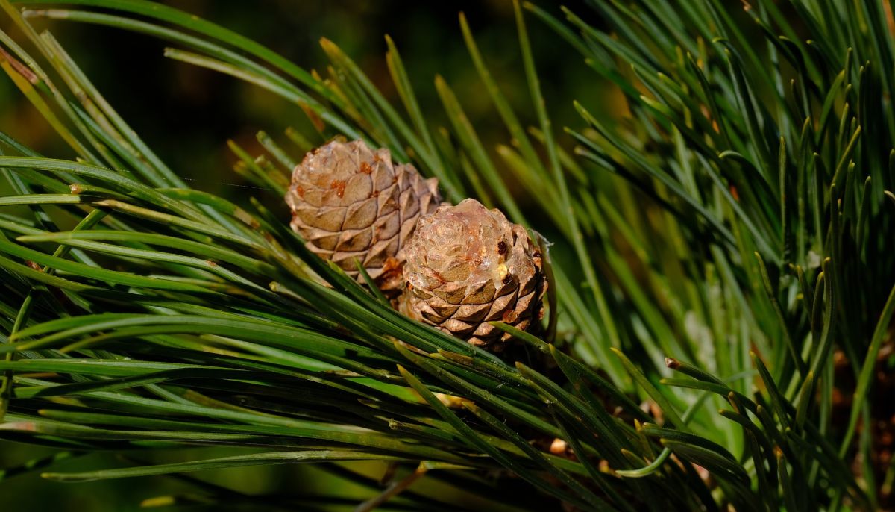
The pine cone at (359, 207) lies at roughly 13.5 inches from the camera.
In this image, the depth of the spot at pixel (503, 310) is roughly 12.4 inches.
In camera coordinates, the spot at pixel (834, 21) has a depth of 13.8 inches.
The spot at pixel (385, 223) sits 13.7 inches from the camera.
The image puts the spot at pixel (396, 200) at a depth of 13.8 inches.
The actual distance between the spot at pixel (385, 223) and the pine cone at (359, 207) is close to 0.4 inches.
